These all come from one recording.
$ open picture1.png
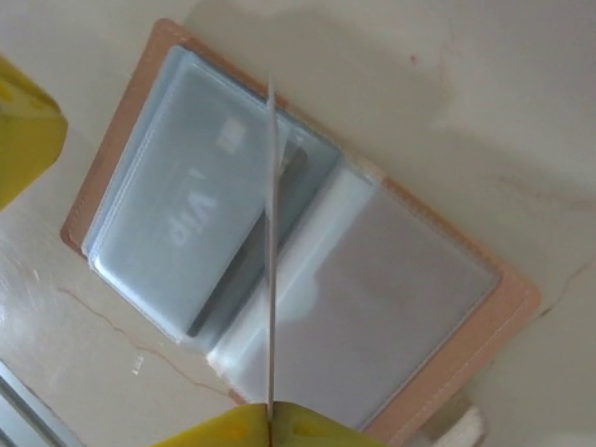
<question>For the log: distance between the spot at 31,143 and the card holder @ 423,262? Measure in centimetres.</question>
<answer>11.7 cm.</answer>
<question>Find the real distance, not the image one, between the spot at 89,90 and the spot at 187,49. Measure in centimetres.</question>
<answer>5.3 cm.</answer>
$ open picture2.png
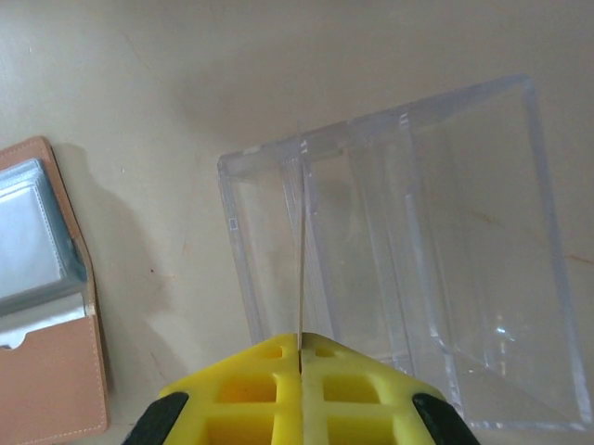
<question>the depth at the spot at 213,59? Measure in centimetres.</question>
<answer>17.7 cm.</answer>
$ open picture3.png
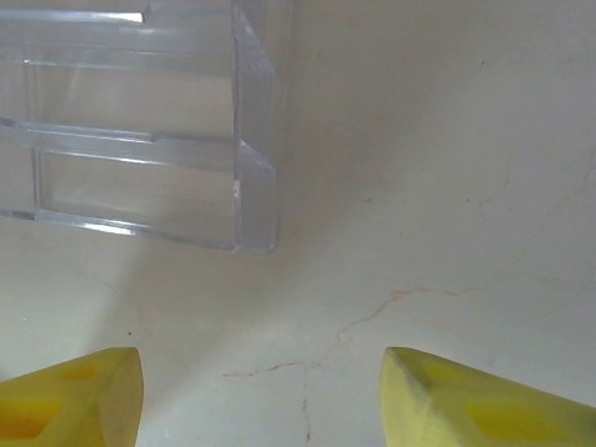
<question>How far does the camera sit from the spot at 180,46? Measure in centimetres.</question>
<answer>17.3 cm.</answer>
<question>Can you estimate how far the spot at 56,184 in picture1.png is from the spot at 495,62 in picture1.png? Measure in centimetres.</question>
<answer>18.2 cm.</answer>
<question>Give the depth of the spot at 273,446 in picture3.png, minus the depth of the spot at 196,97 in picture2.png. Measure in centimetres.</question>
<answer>3.8 cm.</answer>
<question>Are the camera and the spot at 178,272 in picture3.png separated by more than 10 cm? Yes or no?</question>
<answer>Yes.</answer>
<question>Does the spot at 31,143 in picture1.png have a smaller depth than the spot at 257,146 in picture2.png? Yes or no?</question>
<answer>Yes.</answer>
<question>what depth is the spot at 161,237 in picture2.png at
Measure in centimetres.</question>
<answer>18.9 cm.</answer>
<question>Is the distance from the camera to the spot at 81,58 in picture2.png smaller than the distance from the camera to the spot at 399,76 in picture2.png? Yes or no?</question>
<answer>No.</answer>
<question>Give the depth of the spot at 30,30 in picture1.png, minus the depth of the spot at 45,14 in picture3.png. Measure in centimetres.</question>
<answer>3.6 cm.</answer>
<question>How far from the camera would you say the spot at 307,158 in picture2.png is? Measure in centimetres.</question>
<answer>17.0 cm.</answer>
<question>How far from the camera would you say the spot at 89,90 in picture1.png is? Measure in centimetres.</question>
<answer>20.8 cm.</answer>
